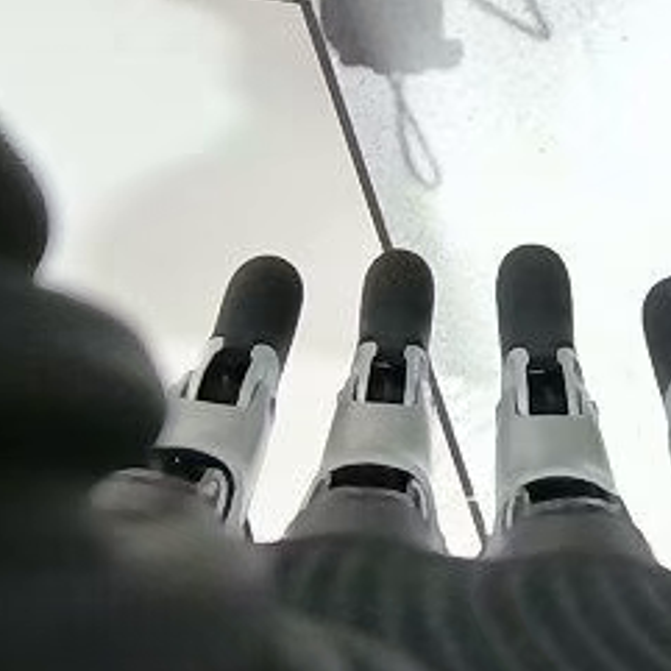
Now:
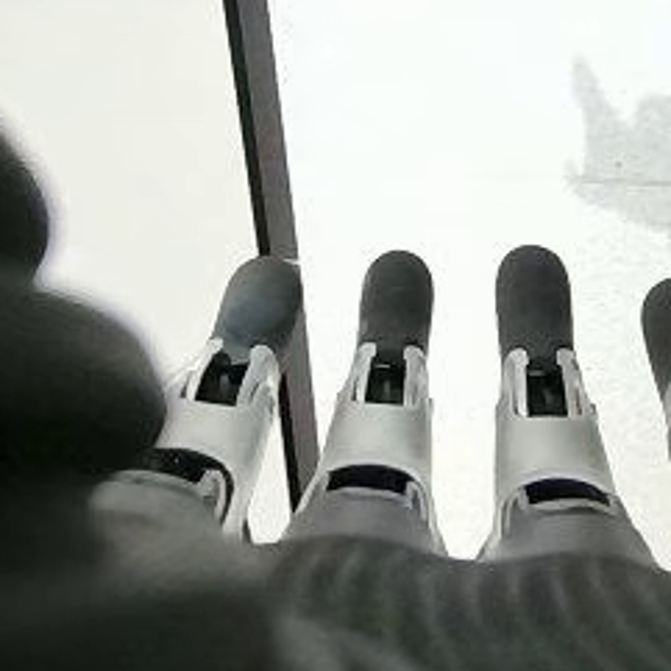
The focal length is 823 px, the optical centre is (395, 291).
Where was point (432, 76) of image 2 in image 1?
[588, 243]
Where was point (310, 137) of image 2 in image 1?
[456, 347]
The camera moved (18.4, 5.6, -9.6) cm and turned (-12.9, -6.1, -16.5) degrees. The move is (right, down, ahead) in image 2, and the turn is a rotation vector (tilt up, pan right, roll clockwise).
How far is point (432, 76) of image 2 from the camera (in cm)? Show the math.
Match in image 1: (588, 243)
Lens distortion: small
With the camera's turn undone = (588, 243) rotated by (12.9, 6.1, 16.5) degrees = (724, 124)
Shift in x = 724 - 432 = 292 px
Pixels from centre = 724 - 395 = 329 px
Depth = (focal length * move right - pixels from centre * move ahead) / shift = (823 * 18.4 - 329 * (-9.6)) / 292 = (15143.2 - (-3158.4)) / 292 = 18301.6 / 292 = 62.7 cm
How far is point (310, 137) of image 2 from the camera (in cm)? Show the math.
Match in image 1: (456, 347)
Lens distortion: small
With the camera's turn undone = (456, 347) rotated by (12.9, 6.1, 16.5) degrees = (553, 191)
Shift in x = 553 - 310 = 243 px
Pixels from centre = 553 - 395 = 158 px
Depth = (focal length * move right - pixels from centre * move ahead) / shift = (823 * 18.4 - 158 * (-9.6)) / 243 = (15143.2 - (-1516.8)) / 243 = 16660 / 243 = 68.6 cm
